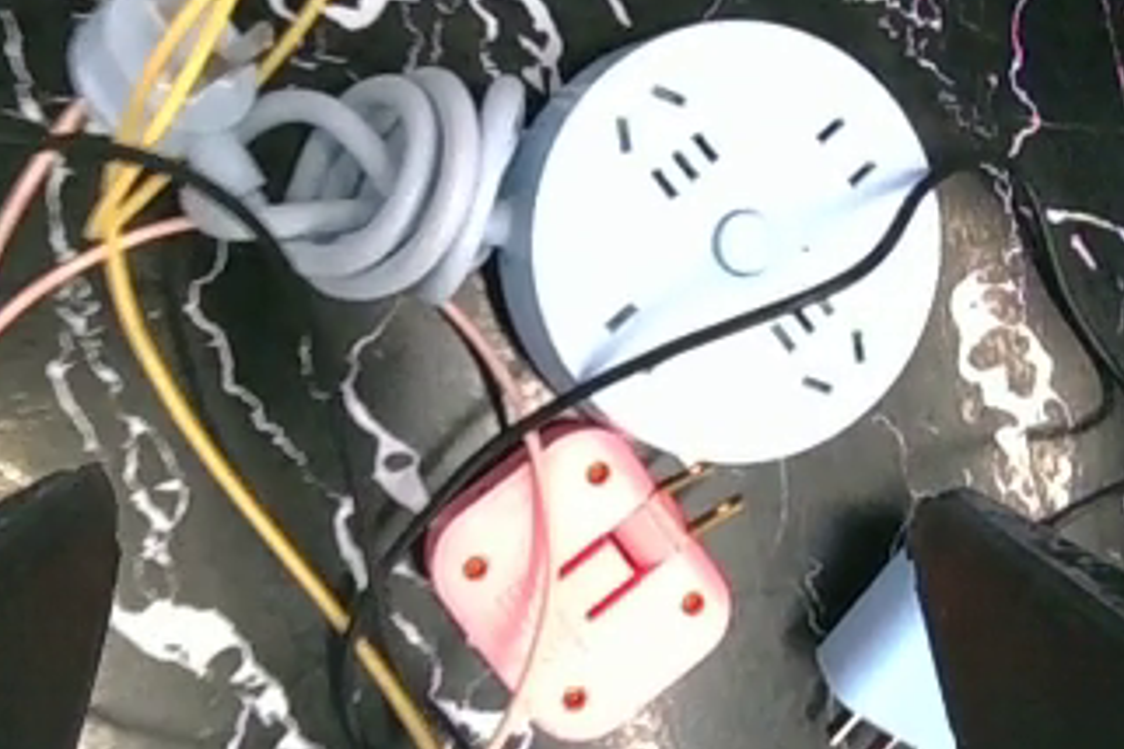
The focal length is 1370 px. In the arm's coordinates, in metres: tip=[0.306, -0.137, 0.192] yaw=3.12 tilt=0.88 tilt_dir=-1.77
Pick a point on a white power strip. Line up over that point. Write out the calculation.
White power strip: at (726, 166)
Going straight down, the gripper lands at: (372, 393)
Error right in the picture ≈ 0.076 m
Error up in the picture ≈ 0.053 m
Picture right, in the arm's axes = (cos(yaw), sin(yaw)) = (cos(3.12), sin(3.12)) = (-1.000, 0.022)
Picture up, in the arm's axes = (-sin(yaw), cos(yaw)) = (-0.022, -1.000)
Move = error right × picture right + error up × picture up = 0.076 × (-1.000, 0.022) + 0.053 × (-0.022, -1.000) = (-0.077, -0.051) m
Goal = tip + move = (0.306, -0.137) + (-0.077, -0.051) = (0.229, -0.188) m
Length of the move = √((-0.077)² + (-0.051)²) = 0.092 m
Lined up already (within 0.02 m)? 0.092 ≥ 0.02, so no
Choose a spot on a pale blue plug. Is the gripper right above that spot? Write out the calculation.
Pale blue plug: at (873, 659)
Going straight down, the gripper lands at: (372, 393)
Error right in the picture ≈ 0.117 m
Error up in the picture ≈ -0.062 m
Picture right, in the arm's axes = (cos(yaw), sin(yaw)) = (cos(3.12), sin(3.12)) = (-1.000, 0.022)
Picture up, in the arm's axes = (-sin(yaw), cos(yaw)) = (-0.022, -1.000)
Move = error right × picture right + error up × picture up = 0.117 × (-1.000, 0.022) + (-0.062) × (-0.022, -1.000) = (-0.116, 0.065) m
Goal = tip + move = (0.306, -0.137) + (-0.116, 0.065) = (0.190, -0.072) m
Length of the move = √((-0.116)² + 0.065²) = 0.133 m
Lined up (within 0.02 m)? 0.133 ≥ 0.02, so no
